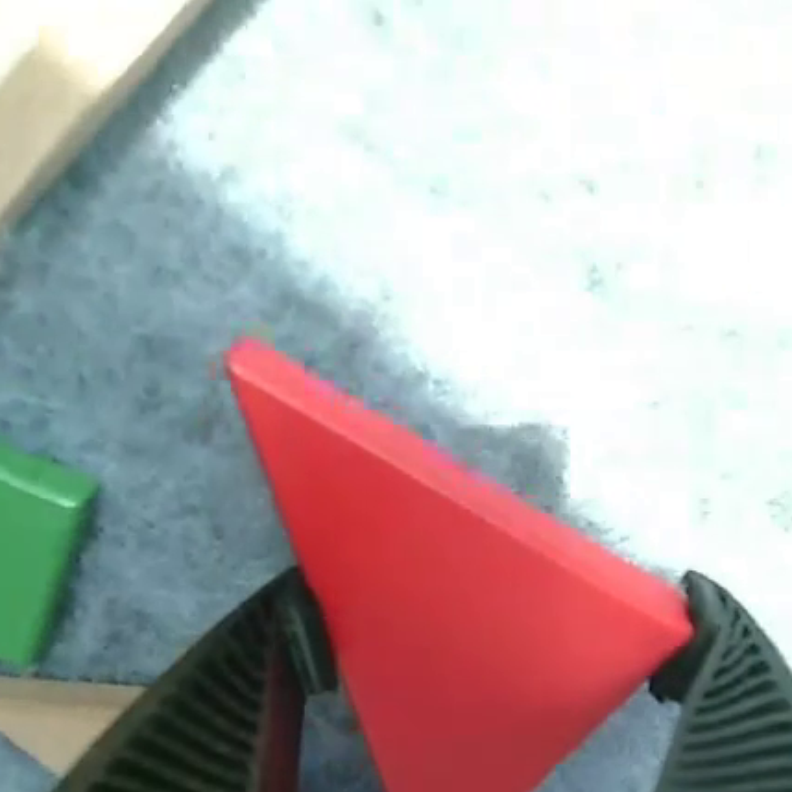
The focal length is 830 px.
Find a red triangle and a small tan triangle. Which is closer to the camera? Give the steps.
Red triangle: at (490, 632), depth: about 11.3 cm
Small tan triangle: at (50, 717), depth: about 14.2 cm
Depths: 11.3 < 14.2
Closer: red triangle
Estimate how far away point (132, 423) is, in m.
0.128
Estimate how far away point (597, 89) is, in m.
0.108
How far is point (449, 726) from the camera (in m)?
0.124
